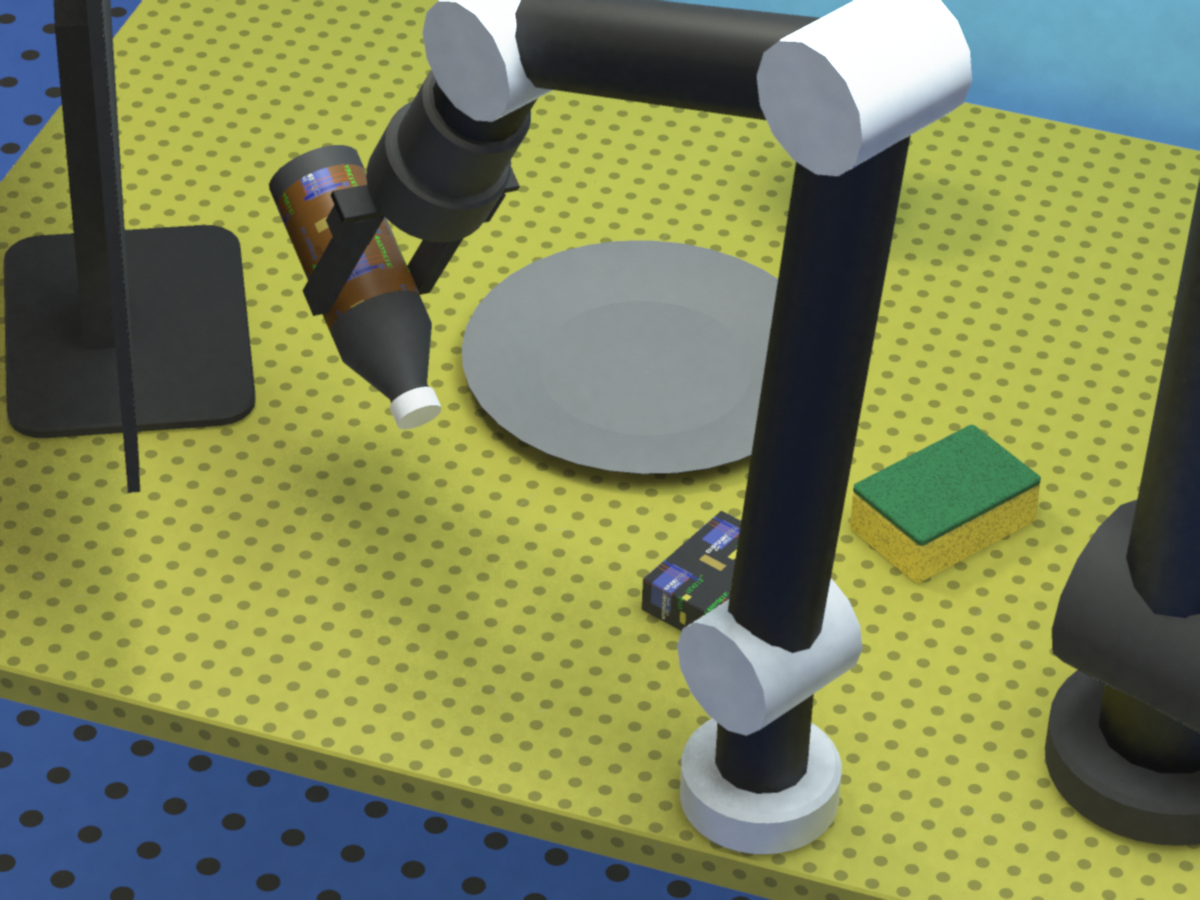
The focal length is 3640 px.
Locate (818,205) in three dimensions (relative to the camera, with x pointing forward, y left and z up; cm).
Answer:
(188.5, -11.3, 12.6)

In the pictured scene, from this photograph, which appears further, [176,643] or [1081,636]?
[176,643]

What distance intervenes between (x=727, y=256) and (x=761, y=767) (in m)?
0.55

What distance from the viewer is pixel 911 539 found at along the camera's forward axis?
237.3 cm

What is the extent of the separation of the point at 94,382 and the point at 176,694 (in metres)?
0.31

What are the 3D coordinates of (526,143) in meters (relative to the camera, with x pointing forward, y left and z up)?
(2.755, 0.056, 0.232)

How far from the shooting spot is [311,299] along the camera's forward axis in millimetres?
2296

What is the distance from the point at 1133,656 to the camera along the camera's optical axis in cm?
215.5

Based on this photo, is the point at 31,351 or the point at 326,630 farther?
the point at 31,351

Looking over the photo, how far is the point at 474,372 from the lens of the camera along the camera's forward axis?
252.2 cm

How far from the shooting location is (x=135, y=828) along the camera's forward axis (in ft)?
10.36

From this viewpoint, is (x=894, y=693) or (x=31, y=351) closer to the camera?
(x=894, y=693)

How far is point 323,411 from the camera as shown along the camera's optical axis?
8.241 feet

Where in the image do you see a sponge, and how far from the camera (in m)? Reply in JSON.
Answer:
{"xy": [944, 503], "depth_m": 2.393}

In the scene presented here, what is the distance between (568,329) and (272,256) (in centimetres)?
23.1

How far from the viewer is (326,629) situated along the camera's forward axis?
7.700 feet

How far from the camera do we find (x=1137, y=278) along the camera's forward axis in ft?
8.68

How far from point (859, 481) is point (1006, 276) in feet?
0.99

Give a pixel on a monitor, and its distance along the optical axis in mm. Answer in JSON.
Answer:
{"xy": [164, 284], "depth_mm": 2599}
